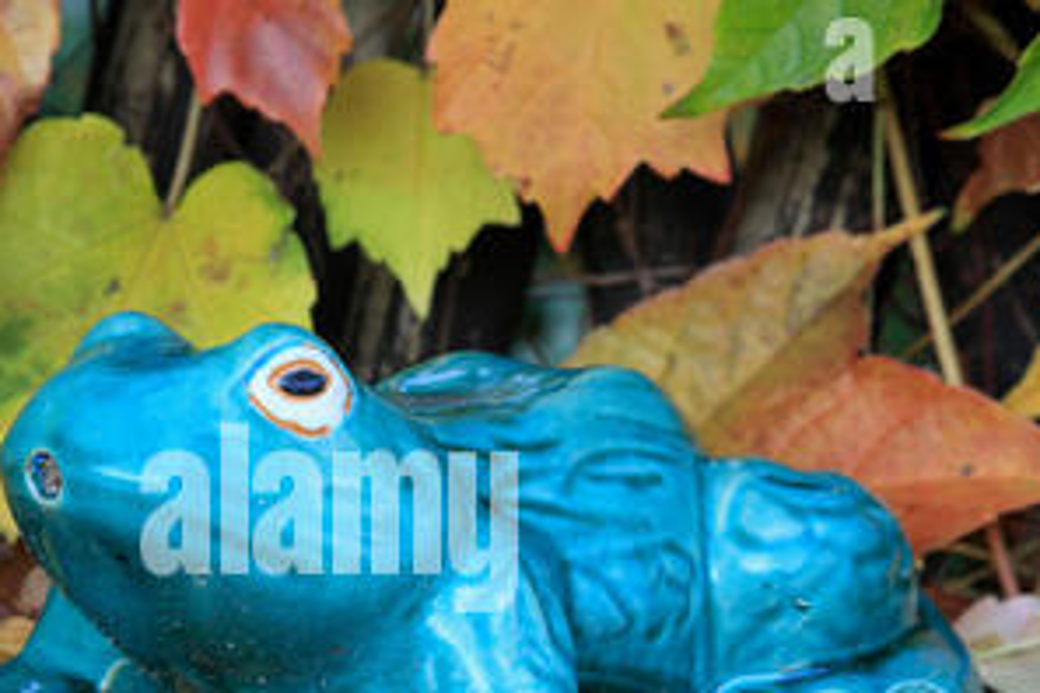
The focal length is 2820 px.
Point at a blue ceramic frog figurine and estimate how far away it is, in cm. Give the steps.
Pixel: (428, 596)
Edge pixels: (29, 544), (954, 638)
Size in pixels = √((954 - 29)² + (638 - 544)²) = 930 px
Physical size ≈ 17.7 cm
Depth = focal length · physical size / size in pixels = 2820 · 17.7 / 930 = 53.7 cm
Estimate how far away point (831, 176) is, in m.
0.729
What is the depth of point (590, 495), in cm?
57.7
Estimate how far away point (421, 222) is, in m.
0.679
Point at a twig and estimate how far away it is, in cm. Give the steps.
Pixel: (919, 243)
Edge pixels: (884, 78), (954, 383)
Size in pixels = √((954 - 884)² + (383 - 78)²) = 313 px
Physical size ≈ 8.0 cm
Depth = focal length · physical size / size in pixels = 2820 · 8.0 / 313 = 72.1 cm
